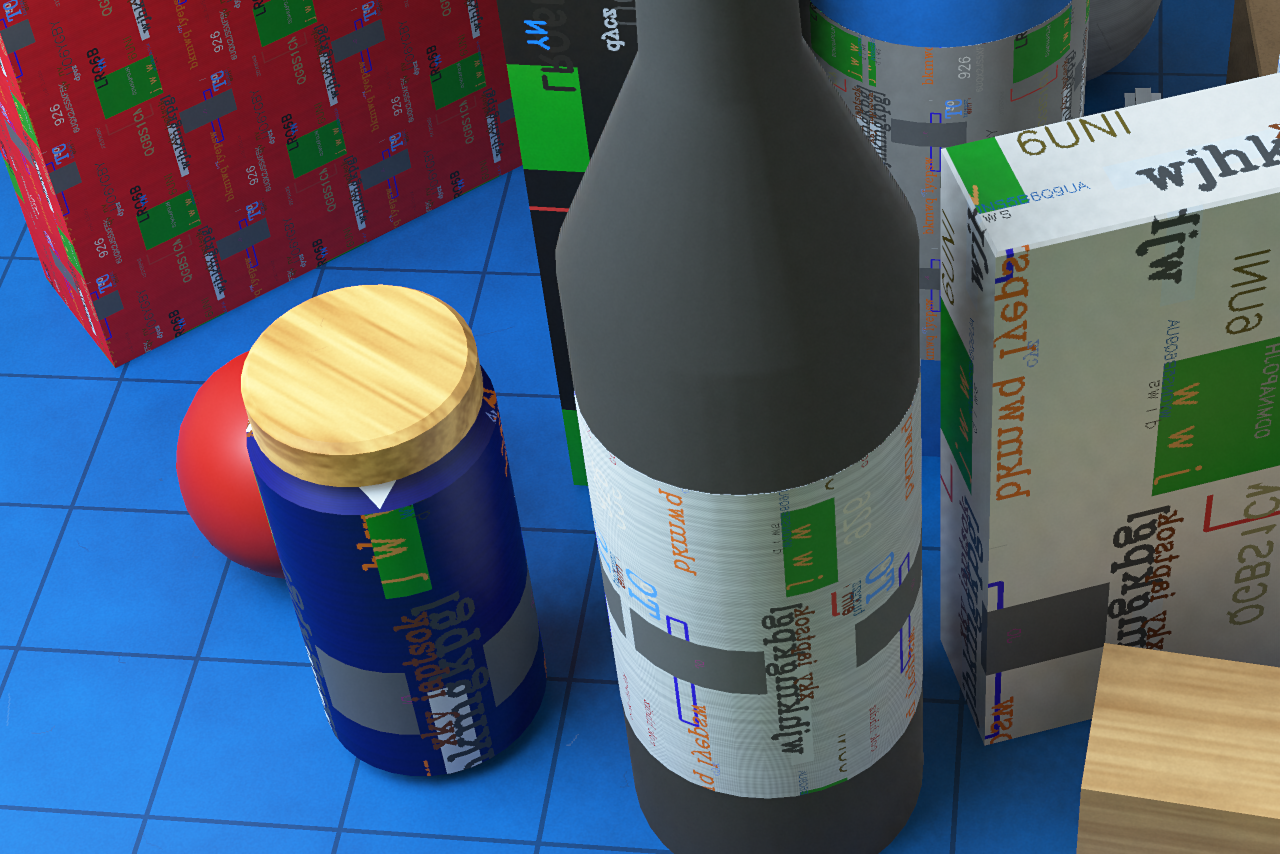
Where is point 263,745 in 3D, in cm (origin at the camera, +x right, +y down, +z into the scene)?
(-10.2, 8.6, 67.4)

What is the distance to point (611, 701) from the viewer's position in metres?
0.674

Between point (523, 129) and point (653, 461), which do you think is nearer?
point (653, 461)

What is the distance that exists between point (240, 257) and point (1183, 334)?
0.335 m

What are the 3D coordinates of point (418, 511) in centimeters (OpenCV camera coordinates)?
(-5.2, 2.0, 58.2)

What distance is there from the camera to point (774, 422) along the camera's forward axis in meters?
0.504

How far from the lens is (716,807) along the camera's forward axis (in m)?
0.607

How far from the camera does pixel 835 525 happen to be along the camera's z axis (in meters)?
0.533

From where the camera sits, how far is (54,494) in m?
0.745

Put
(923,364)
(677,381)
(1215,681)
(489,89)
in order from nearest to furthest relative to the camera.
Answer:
(677,381), (1215,681), (923,364), (489,89)

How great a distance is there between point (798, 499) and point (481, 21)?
30.6 centimetres

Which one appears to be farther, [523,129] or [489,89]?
[489,89]

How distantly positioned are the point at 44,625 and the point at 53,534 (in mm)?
35

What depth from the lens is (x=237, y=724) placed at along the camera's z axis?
679 mm

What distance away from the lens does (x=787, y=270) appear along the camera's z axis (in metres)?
0.486

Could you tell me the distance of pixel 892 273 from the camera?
1.648 feet

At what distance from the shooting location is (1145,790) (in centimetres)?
58.2

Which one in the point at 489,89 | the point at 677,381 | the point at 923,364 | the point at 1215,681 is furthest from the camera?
the point at 489,89

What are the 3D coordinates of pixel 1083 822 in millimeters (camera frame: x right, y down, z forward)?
(106, 94, 593)

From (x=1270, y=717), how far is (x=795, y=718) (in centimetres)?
11.5

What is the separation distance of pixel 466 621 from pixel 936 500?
16.2cm

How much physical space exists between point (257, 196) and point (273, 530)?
0.631 feet
